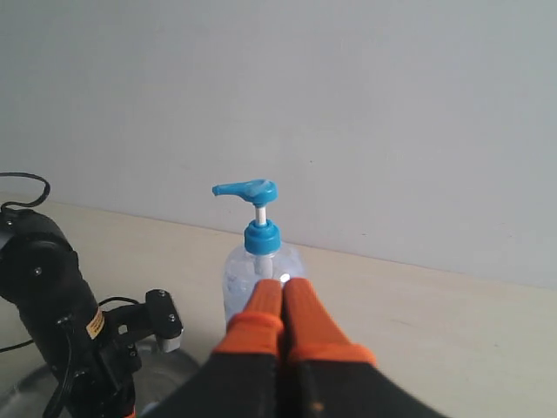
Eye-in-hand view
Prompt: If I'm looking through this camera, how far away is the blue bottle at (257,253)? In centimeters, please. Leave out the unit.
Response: 41.3

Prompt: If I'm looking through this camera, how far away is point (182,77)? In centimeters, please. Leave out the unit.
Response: 70.4

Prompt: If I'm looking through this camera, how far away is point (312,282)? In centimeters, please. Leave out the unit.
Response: 68.7

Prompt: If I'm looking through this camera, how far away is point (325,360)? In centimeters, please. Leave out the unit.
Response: 7.7

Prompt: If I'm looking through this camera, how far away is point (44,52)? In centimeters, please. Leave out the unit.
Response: 78.0

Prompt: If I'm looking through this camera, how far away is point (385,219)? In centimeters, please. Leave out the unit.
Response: 69.9

